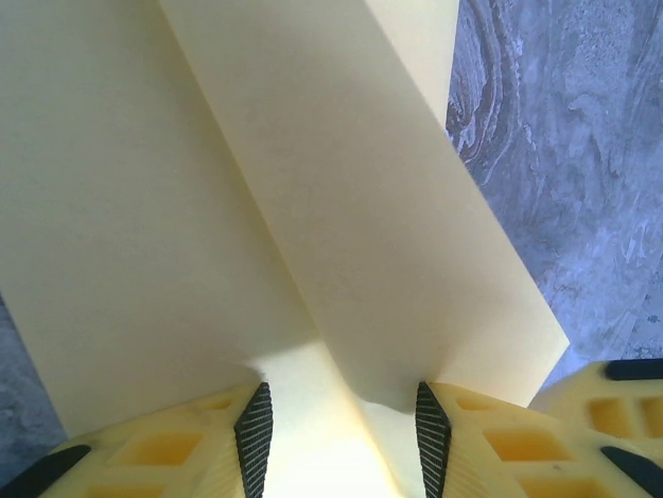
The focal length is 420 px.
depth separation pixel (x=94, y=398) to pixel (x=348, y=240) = 1 in.
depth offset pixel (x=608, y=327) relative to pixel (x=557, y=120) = 10 in.
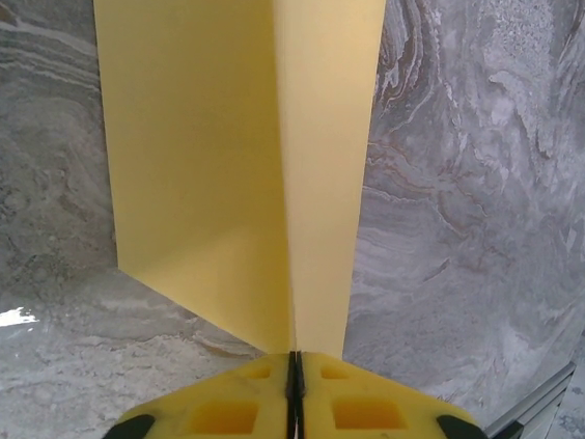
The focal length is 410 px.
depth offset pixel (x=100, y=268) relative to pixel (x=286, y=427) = 2 in.
